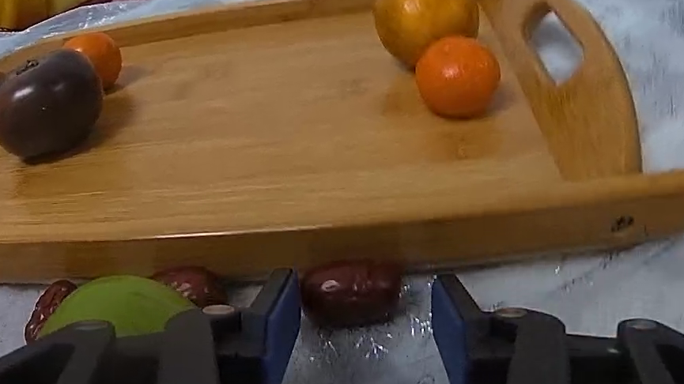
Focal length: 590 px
(1) With fingers that open to 0.02 m, is the small orange at pixel (455, 73) narrow enough for the gripper to close around it?
Solution: no
(2) In camera-relative terms, what left/right, up/down and forward/back movement carries the small orange at pixel (455, 73) to the position of the large yellow-orange fruit at pixel (425, 6)?
Solution: left by 0.009 m, up by 0.036 m and forward by 0.032 m
